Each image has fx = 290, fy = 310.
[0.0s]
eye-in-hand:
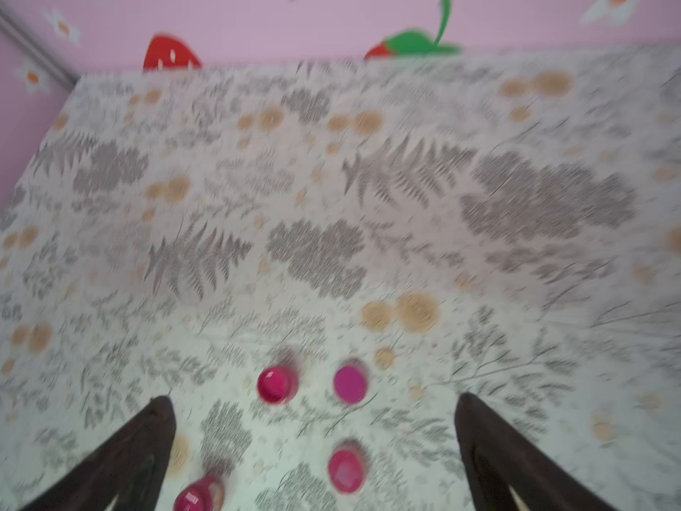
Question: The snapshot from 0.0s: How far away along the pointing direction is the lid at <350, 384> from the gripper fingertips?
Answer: About 130 mm

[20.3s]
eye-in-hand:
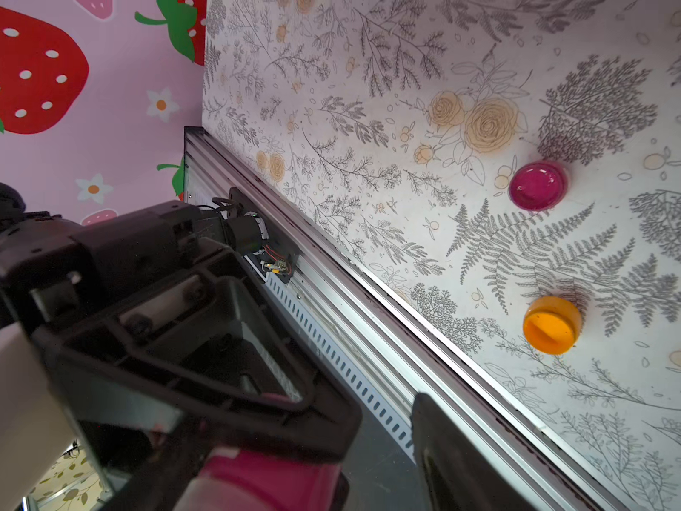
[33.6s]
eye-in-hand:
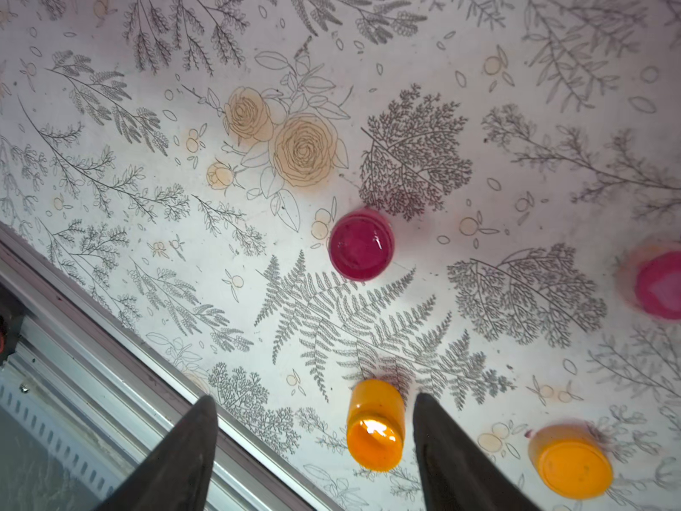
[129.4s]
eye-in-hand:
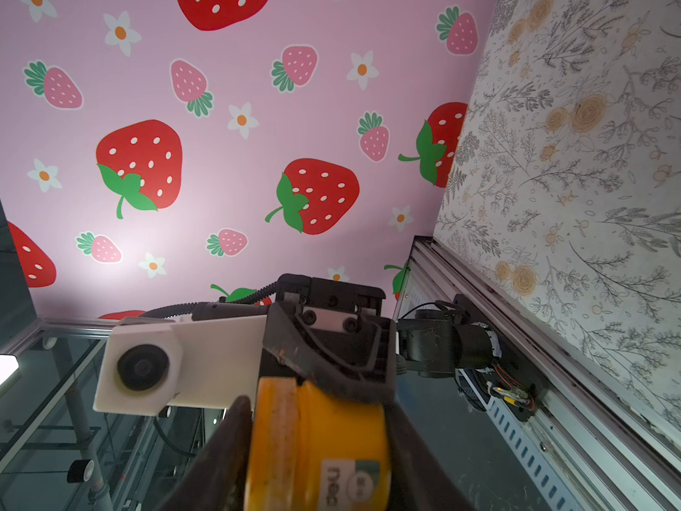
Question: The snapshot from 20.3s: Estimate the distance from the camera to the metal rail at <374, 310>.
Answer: About 373 mm

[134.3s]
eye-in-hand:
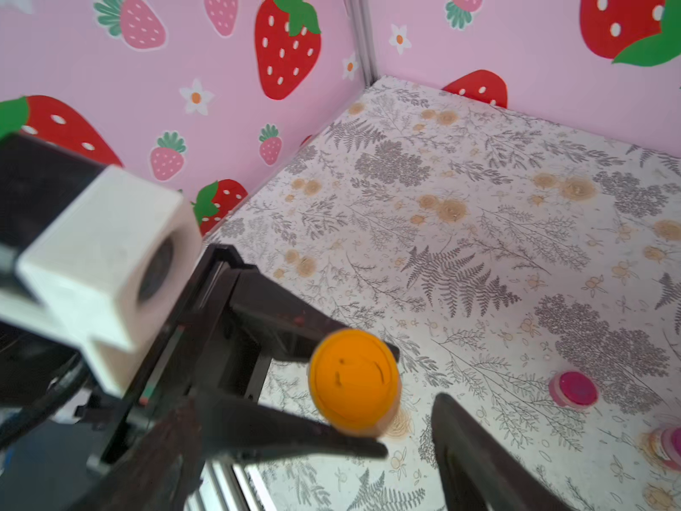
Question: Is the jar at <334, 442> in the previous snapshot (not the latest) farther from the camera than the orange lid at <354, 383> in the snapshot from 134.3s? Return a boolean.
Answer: False

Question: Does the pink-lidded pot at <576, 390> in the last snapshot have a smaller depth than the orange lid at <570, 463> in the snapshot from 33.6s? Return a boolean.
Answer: False

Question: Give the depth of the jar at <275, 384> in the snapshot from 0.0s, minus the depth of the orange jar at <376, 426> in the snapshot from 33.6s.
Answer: 132 mm

